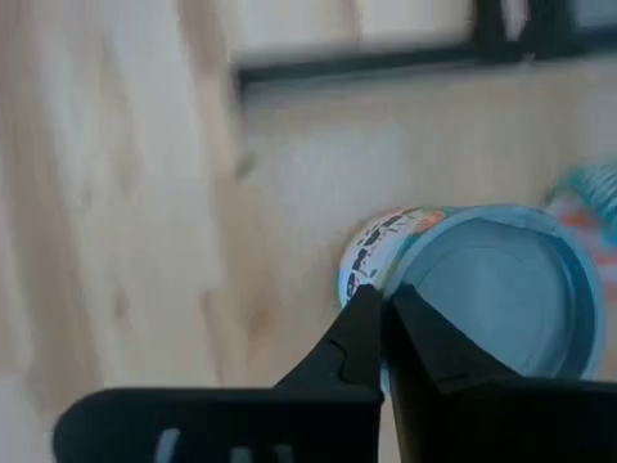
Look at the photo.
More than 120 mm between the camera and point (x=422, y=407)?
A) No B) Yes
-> A) No
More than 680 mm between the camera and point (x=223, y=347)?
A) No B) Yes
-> A) No
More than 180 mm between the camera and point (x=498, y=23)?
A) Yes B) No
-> A) Yes
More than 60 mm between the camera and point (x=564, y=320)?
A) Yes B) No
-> A) Yes
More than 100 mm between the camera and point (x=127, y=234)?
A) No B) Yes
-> B) Yes
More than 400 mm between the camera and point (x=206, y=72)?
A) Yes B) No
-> B) No
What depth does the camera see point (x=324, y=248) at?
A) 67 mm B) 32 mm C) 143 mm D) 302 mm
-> D) 302 mm
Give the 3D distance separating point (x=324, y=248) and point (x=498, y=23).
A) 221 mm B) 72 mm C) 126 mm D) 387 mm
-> A) 221 mm
